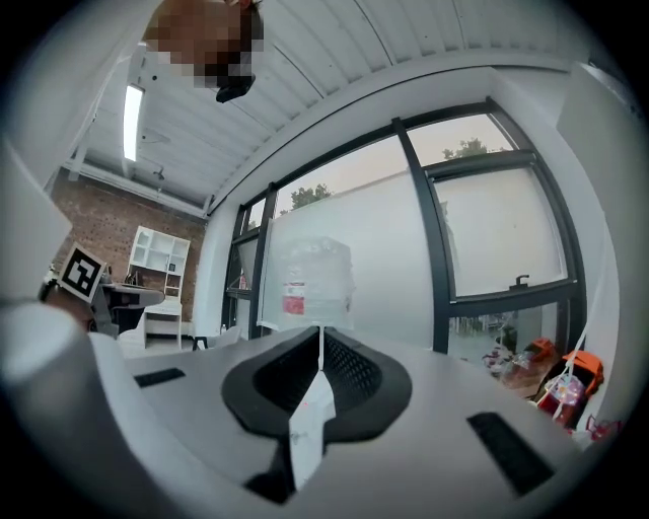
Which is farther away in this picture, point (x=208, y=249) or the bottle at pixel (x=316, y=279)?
point (x=208, y=249)
